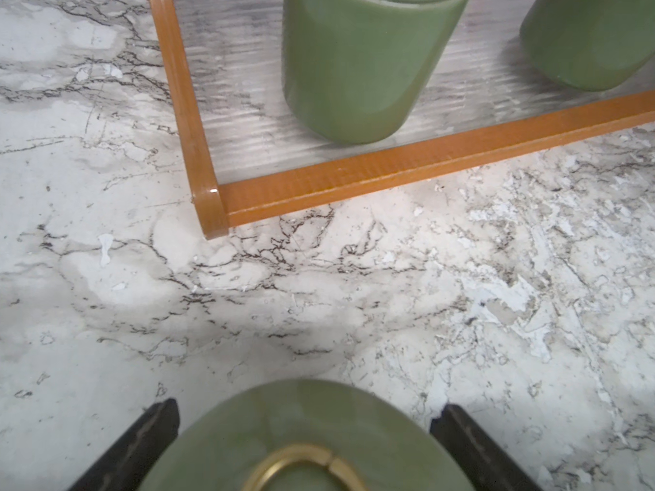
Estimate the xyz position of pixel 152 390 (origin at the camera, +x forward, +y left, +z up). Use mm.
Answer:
(132, 74, -57)

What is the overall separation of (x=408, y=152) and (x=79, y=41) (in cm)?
21.5

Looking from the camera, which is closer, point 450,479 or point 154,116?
point 450,479

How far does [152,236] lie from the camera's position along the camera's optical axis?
15.4 centimetres

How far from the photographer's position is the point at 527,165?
217 millimetres

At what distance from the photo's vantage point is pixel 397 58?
0.127 metres

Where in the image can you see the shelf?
(432, 159)

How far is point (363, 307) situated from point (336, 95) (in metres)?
0.093

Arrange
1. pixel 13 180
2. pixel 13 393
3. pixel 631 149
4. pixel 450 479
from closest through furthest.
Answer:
pixel 450 479, pixel 13 393, pixel 13 180, pixel 631 149

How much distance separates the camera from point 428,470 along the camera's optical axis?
69 millimetres

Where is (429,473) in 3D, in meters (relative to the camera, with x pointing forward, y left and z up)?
(0.069, -0.020, -0.043)

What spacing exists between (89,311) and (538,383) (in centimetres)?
21.0

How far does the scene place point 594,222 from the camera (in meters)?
0.209

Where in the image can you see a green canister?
[298, 434]

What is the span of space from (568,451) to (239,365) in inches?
5.89

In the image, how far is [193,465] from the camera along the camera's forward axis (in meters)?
0.062

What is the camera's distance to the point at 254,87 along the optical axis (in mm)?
196

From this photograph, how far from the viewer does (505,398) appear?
160mm

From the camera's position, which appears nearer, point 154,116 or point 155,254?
point 155,254
